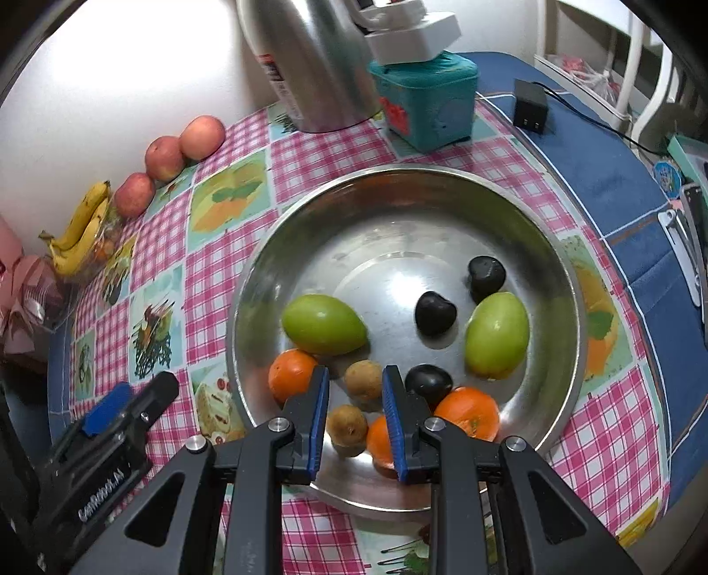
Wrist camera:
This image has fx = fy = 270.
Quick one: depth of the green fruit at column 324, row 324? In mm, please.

The green fruit at column 324, row 324 sits about 158 mm away.

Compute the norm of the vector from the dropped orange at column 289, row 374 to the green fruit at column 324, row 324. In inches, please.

About 1.5 in.

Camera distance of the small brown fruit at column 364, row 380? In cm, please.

Approximately 15.6 cm.

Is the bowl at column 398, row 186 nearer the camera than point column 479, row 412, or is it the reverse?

Point column 479, row 412 is closer to the camera.

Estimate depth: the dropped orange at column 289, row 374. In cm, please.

Roughly 16.0 cm from the viewpoint.

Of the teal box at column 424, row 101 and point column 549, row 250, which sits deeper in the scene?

The teal box at column 424, row 101 lies farther out.

